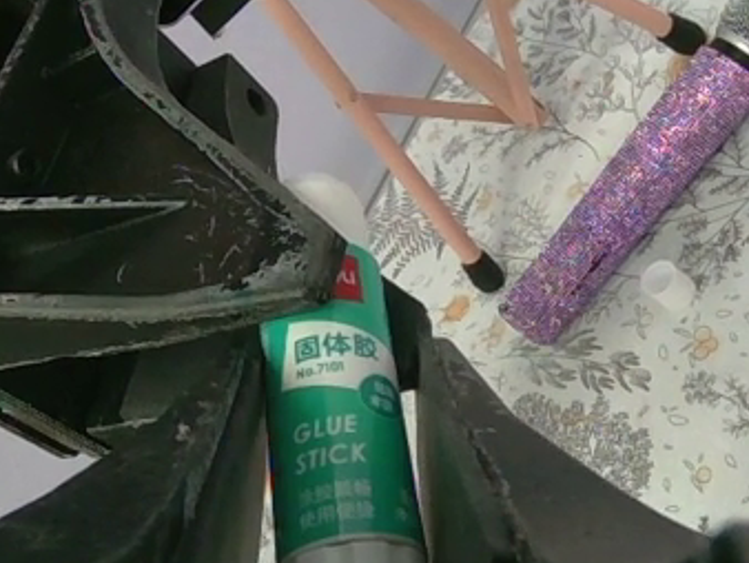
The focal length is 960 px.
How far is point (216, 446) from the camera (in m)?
0.099
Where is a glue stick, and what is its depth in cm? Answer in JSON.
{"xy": [346, 515], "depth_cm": 11.6}
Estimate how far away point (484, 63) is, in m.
0.597
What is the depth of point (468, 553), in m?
0.079
